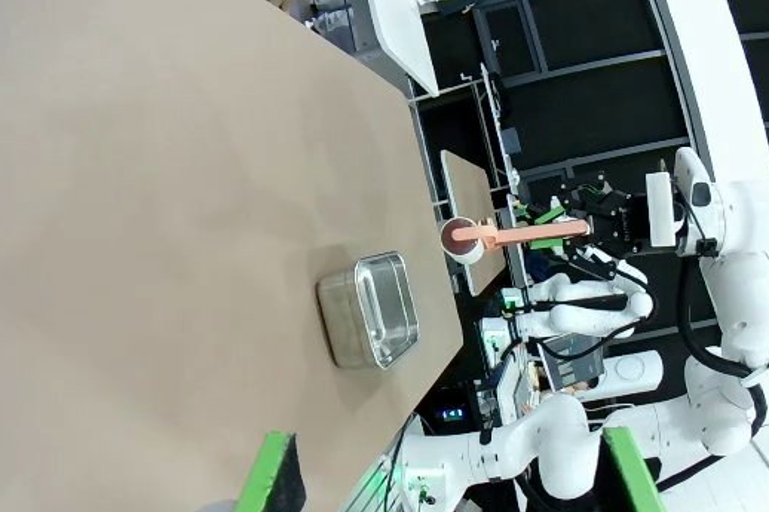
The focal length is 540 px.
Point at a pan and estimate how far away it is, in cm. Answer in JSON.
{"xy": [371, 309], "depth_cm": 59.3}
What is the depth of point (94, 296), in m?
0.288
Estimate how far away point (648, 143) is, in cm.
376.4
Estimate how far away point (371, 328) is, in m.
0.577
